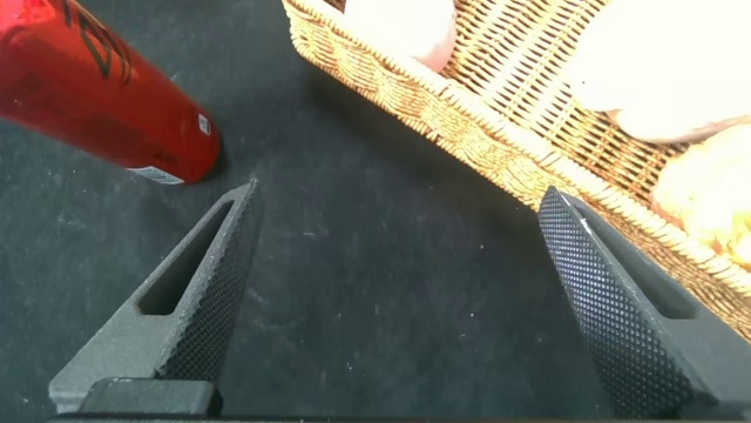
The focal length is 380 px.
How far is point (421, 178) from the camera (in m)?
0.237
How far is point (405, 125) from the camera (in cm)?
24.5
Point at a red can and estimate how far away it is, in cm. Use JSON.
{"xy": [85, 92], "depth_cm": 14.9}
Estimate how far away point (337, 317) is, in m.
0.226
